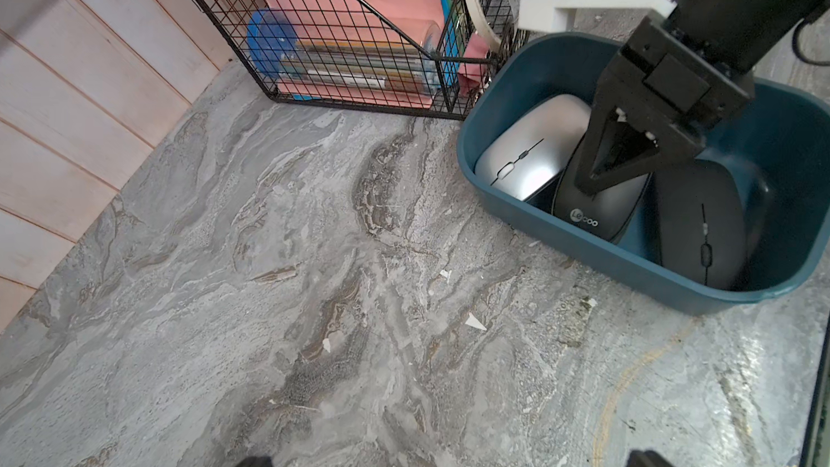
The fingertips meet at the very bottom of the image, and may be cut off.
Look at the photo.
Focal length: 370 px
Question: Test item: indicate whether the silver mouse at (531, 156) is located left or right of the gripper.
Answer: right

Question: Operator check: the box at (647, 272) left or right of TCP?
Answer: right

Question: How far sideways must you move the gripper to be aligned with the black mouse at (702, 225)? No need to be exact.
Answer: 18 cm right

Question: what's the forward distance to the black mouse at (702, 225) from the fingertips along the gripper's axis
No need to be exact.
Answer: 19 cm

Question: Up or down in my own frame, to aim at the silver mouse at (531, 156)?
Answer: up

